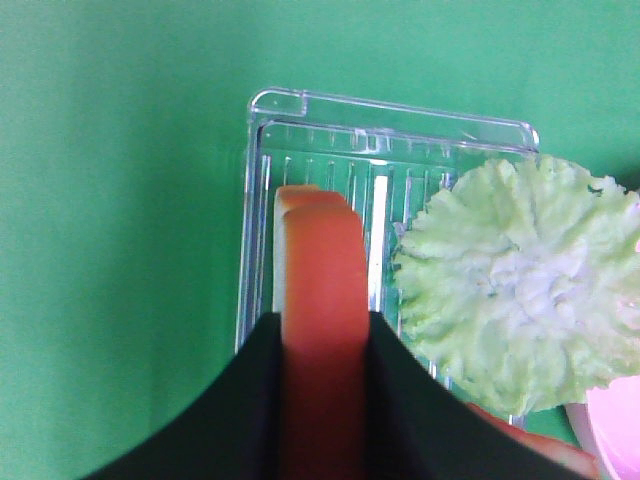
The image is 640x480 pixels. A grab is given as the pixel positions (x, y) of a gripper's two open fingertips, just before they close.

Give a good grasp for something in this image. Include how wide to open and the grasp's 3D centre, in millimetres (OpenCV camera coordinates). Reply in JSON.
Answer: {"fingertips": [[289, 70], [321, 173]], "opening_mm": 46, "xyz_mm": [-5, -42, 217]}

